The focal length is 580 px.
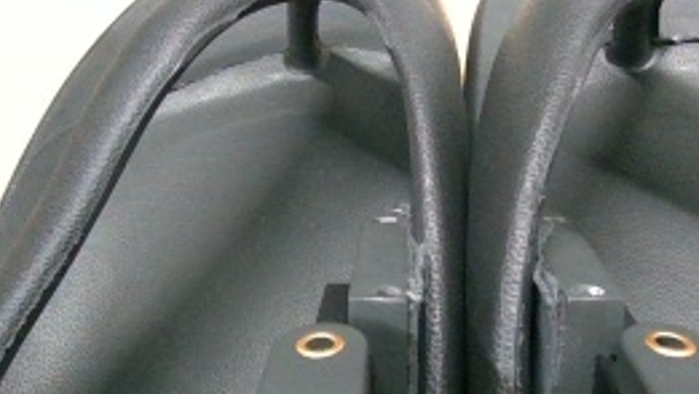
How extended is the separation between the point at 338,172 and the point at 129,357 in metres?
0.064

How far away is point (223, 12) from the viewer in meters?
0.102

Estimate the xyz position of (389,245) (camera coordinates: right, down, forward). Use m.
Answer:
(0.006, 0.008, 0.090)

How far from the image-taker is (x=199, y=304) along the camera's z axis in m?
0.137

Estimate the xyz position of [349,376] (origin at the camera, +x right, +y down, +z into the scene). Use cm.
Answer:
(0.0, 2.1, 6.6)

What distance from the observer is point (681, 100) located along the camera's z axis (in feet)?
0.442

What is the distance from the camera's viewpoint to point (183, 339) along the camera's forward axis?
13.2cm

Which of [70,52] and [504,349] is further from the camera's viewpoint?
[70,52]

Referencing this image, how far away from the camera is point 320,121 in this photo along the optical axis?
0.162 m

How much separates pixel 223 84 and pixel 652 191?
0.388ft

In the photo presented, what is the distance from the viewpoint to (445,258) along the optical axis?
8.7cm

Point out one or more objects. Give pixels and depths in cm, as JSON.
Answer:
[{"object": "straps", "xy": [437, 143], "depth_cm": 9.4}]

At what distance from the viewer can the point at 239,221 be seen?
14.7cm

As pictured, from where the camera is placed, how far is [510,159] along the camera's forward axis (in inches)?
3.41

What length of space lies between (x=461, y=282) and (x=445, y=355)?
1.2cm

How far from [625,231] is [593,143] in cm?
3.0

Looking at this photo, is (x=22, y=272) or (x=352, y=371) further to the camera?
(x=22, y=272)

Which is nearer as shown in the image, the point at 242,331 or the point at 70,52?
the point at 242,331
